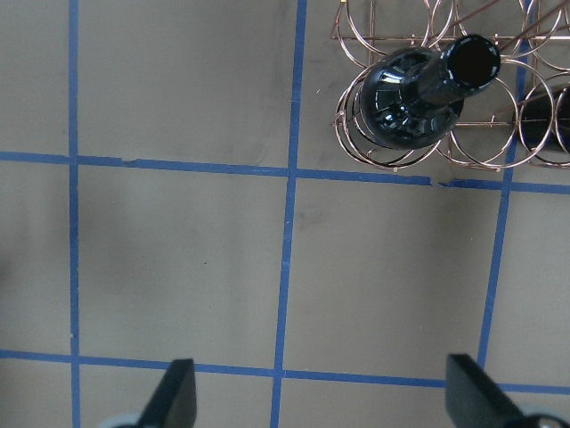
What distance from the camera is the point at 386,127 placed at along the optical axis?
0.951 feet

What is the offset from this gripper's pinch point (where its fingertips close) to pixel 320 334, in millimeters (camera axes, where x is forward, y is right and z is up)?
(324, 24, -85)

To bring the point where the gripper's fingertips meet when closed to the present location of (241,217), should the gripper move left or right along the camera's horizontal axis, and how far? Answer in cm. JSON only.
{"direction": "left", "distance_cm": 6.5}

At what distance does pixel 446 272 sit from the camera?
47.0 cm

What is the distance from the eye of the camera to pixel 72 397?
0.502 m

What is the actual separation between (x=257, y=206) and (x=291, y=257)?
0.070m

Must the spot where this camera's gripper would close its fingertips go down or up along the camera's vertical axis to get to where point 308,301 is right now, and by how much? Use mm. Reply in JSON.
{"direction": "down", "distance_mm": 45}

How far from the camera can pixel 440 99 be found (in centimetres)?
23.0

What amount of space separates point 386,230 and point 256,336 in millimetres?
196

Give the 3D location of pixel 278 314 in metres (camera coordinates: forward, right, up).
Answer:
(0.481, -0.014, -0.120)

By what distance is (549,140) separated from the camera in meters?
0.375

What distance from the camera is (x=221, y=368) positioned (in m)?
0.492

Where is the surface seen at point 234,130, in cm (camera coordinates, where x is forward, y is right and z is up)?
(45.0, -6.1, 8.8)

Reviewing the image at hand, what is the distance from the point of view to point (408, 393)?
1.616ft

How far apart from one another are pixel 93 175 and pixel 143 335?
0.642ft

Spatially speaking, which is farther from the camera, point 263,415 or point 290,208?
point 263,415

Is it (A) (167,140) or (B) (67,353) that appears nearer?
(A) (167,140)

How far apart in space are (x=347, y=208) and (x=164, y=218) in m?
0.207

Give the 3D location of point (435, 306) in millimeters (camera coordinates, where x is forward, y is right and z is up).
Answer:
(476, 167, -109)

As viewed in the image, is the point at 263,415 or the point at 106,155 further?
the point at 263,415

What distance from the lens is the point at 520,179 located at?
0.453 metres

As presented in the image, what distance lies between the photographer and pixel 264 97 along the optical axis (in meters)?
0.445

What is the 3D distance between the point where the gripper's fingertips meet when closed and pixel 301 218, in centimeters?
30.8

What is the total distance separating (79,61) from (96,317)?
0.951 feet

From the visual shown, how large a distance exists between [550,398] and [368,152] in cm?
37.0
